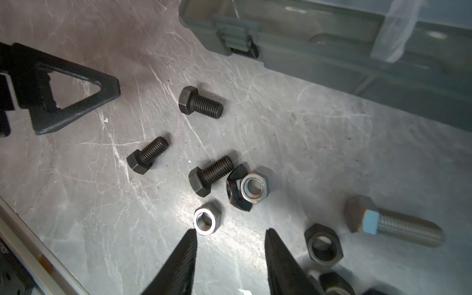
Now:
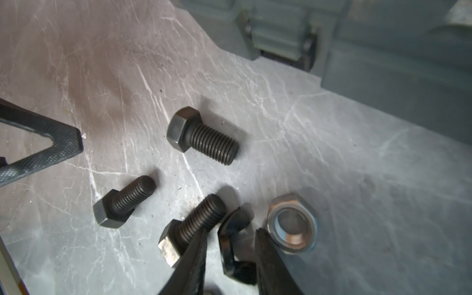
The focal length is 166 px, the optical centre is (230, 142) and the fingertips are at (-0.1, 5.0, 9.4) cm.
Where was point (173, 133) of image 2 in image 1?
[183, 99]
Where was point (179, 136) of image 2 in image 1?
[186, 102]
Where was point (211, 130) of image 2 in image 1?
[205, 98]
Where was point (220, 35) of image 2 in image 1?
[208, 42]
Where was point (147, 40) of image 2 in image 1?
[156, 47]
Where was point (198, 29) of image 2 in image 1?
[193, 39]
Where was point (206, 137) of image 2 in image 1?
[203, 102]
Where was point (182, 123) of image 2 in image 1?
[187, 94]
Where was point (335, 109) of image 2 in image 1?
[274, 79]
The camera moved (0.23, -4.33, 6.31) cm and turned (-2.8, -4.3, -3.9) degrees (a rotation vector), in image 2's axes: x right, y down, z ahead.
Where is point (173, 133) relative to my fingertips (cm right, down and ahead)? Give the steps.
In image 1: (183, 99)
Lens distortion: small, but non-square pixels can throw off triangulation
Estimated depth ≈ 9.5 cm
Right of the camera = (x − centre x) × depth ÷ focal length = (173 − 230) × 9.5 ÷ 166 = -3.3 cm
Down from the camera = (y − centre y) × depth ÷ focal length = (133 − 142) × 9.5 ÷ 166 = -0.5 cm
Offset = (right, down, depth) − fingertips = (-3.3, -0.5, 9.5) − (-0.1, 5.0, 9.4) = (-3.2, -5.5, 0.1) cm
Would the fingertips close on that exact spot? no
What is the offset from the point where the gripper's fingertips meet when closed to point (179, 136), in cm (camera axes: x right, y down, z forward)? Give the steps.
In image 1: (186, 102)
Lens distortion: small
With the camera's turn undone = (186, 102) rotated by (2.8, 4.3, 3.9) degrees = (202, 92)
Disparity in y = 92 − 136 = -44 px
Pixels from centre = 92 − 142 = -50 px
Depth = (focal length × move down − pixels from centre × move ahead) ÷ disparity = (166 × (-4.33) − (-50) × 6.31) ÷ (-44) = (-718.78 − (-315.5)) ÷ (-44) = -403.28 ÷ (-44) = 9.2 cm
Right of the camera = (x − centre x) × depth ÷ focal length = (179 − 230) × 9.2 ÷ 166 = -2.8 cm
Down from the camera = (y − centre y) × depth ÷ focal length = (136 − 142) × 9.2 ÷ 166 = -0.3 cm
Offset = (right, down, depth) − fingertips = (-2.8, -0.3, 9.2) − (-0.1, 5.0, 9.4) = (-2.7, -5.3, -0.2) cm
Would the fingertips close on that exact spot? no
